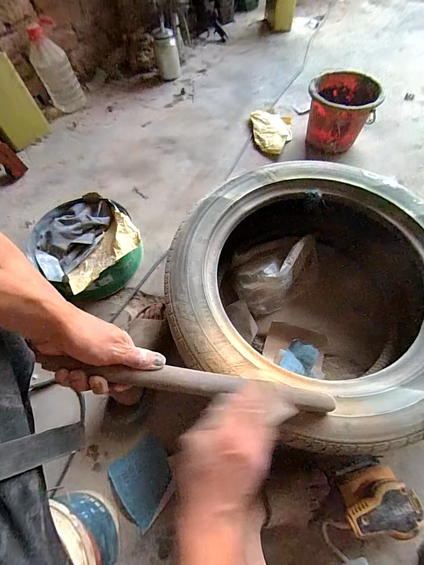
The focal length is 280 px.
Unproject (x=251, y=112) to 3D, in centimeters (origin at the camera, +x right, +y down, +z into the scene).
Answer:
(14.4, -62.4, 103.0)

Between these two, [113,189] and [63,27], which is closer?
[113,189]

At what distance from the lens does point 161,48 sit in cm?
114.2

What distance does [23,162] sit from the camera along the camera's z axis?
990 mm

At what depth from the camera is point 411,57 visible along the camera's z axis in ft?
3.852

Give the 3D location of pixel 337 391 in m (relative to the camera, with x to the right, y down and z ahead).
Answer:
(0.196, 0.170, 0.438)

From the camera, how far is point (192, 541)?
27.2 centimetres

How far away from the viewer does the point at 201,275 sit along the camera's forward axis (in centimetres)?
52.0

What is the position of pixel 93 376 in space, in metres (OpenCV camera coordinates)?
(-0.134, 0.106, 0.316)

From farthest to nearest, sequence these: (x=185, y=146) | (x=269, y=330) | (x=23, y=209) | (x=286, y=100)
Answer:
(x=286, y=100) → (x=185, y=146) → (x=23, y=209) → (x=269, y=330)

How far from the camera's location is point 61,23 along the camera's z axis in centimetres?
111.3

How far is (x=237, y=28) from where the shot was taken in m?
1.381

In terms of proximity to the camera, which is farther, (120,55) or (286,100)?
(120,55)

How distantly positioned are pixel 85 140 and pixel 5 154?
26.3 cm

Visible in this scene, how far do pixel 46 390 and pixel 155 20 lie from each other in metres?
1.401

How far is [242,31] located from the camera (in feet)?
4.444

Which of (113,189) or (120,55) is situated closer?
(113,189)

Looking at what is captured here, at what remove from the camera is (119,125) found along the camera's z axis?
3.518 ft

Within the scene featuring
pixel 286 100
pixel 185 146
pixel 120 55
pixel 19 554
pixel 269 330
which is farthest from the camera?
pixel 120 55

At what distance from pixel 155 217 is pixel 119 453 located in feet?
2.046

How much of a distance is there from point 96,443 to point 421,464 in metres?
0.657

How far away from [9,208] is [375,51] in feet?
5.166

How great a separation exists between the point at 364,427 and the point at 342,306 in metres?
0.329
